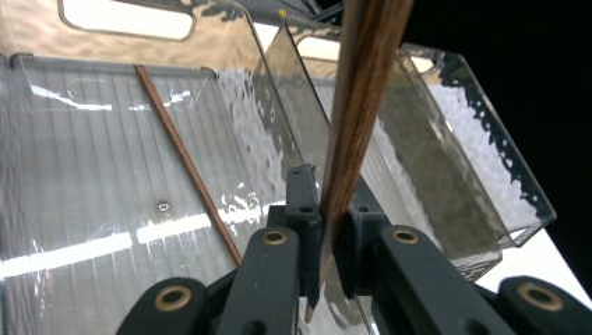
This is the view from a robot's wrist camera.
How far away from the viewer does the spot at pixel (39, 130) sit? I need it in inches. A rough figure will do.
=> 8 inches
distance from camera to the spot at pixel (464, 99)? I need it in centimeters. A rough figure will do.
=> 46 centimeters
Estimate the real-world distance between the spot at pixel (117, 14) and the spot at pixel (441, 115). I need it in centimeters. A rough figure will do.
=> 32 centimeters
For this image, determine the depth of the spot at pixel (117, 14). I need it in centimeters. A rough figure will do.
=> 21 centimeters
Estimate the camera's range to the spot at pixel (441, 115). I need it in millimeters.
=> 342 millimeters
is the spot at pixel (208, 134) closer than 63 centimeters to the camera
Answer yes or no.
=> yes
